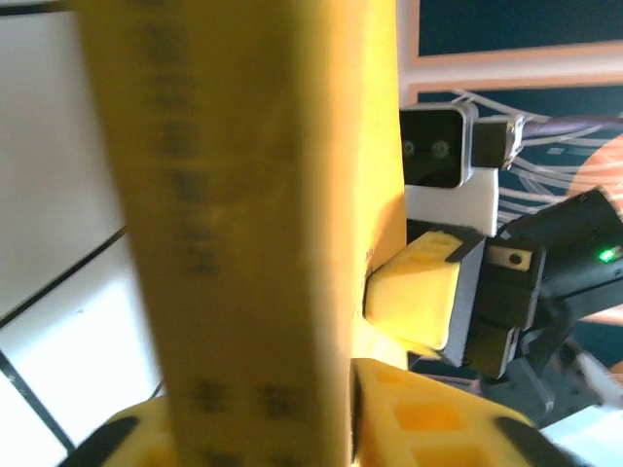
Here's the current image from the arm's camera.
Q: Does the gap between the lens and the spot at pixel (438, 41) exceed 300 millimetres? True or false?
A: true
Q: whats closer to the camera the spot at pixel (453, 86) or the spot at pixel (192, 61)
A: the spot at pixel (192, 61)
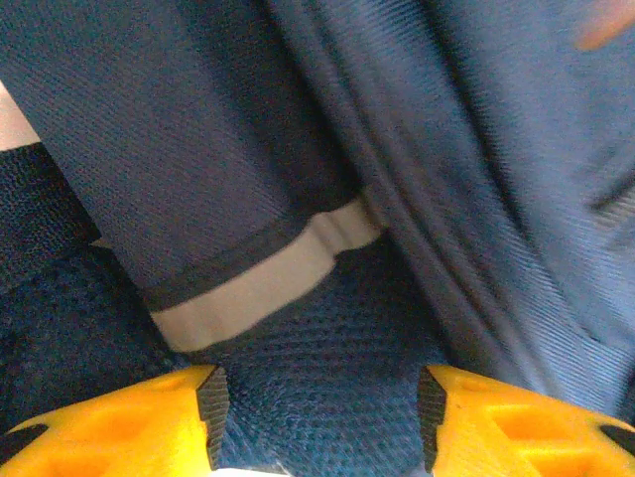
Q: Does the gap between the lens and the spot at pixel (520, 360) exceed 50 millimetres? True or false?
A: true
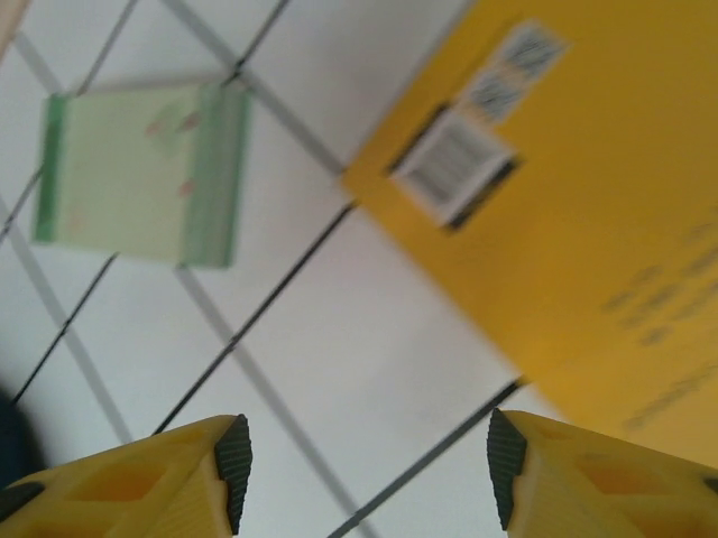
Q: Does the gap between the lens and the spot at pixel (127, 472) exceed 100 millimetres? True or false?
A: false
